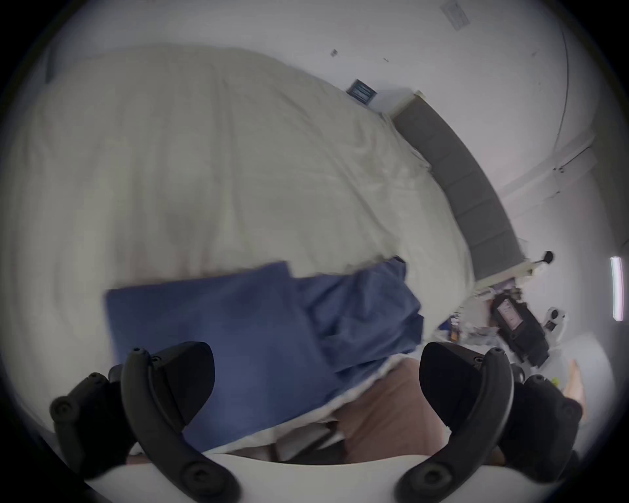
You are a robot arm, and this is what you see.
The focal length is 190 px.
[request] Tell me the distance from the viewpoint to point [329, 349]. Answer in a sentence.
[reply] Its depth is about 21.8 cm.
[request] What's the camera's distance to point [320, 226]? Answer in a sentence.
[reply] It's about 29.3 cm away.
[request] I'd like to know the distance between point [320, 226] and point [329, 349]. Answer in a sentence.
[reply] That's roughly 18.1 cm.
